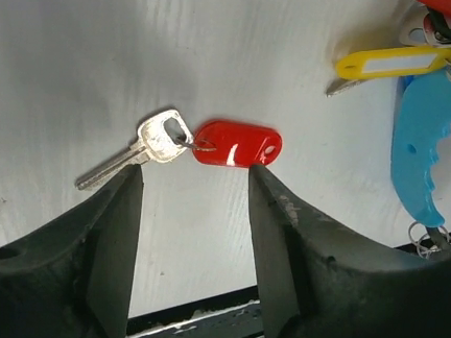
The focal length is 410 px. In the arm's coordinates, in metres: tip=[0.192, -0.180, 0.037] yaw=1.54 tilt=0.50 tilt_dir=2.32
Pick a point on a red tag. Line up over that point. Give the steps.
Red tag: at (237, 144)
Going straight down, the gripper lands at: (168, 131)
Offset right in the picture ~ 0.031 m
Offset up in the picture ~ -0.013 m
Picture right, in the arm's axes = (cos(yaw), sin(yaw)) = (cos(1.54), sin(1.54)) = (0.031, 1.000)
Picture up, in the arm's axes = (-sin(yaw), cos(yaw)) = (-1.000, 0.031)
Move = offset right * picture right + offset up * picture up = 0.031 * (0.031, 1.000) + (-0.013) * (-1.000, 0.031) = (0.014, 0.031) m
Target = tip + move = (0.192, -0.180) + (0.014, 0.031) = (0.206, -0.149) m
Distance to move = sqrt(0.014**2 + 0.031**2) = 0.034 m
Lined up before moving (within 0.02 m)? 0.034 >= 0.02, so no
